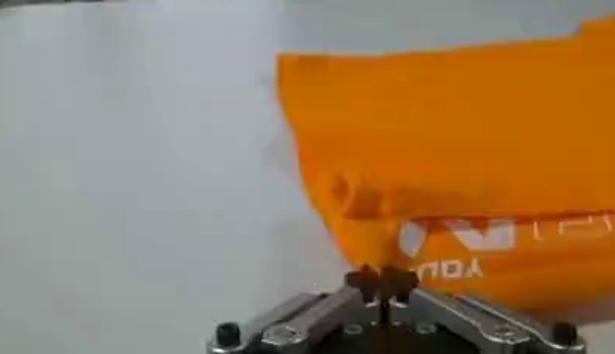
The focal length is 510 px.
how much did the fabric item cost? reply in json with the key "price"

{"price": "can't tell from the photo"}

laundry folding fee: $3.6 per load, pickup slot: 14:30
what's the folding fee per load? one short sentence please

the folding fee is $3.6 per load.

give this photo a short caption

robot gripper handling orange fabric

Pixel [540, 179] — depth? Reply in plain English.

Estimated at 0.291 m.

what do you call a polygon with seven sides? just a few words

a heptagon

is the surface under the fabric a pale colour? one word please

yes

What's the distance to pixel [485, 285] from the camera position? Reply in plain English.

About 0.215 m.

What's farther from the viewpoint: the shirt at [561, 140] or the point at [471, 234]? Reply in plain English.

Farther: the shirt

